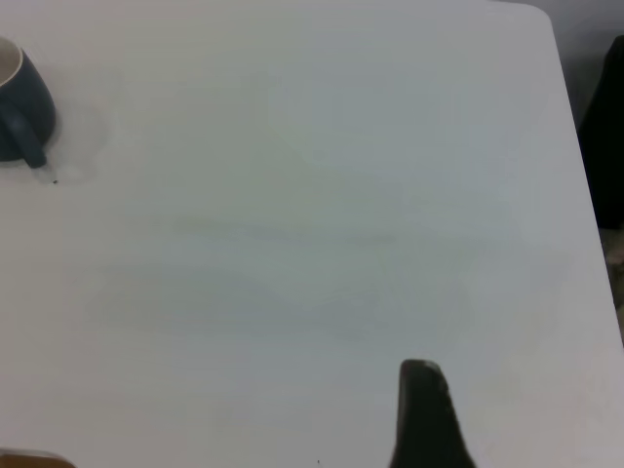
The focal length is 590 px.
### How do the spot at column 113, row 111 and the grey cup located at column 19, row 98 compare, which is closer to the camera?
the grey cup located at column 19, row 98

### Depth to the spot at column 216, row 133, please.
59.2 cm

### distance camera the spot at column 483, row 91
64.0 cm

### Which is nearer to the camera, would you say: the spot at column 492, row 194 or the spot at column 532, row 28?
the spot at column 492, row 194

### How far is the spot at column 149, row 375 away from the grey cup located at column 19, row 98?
26.4 cm

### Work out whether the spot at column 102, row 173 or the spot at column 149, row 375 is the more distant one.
the spot at column 102, row 173

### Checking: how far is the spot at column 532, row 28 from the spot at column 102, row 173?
50.9 cm

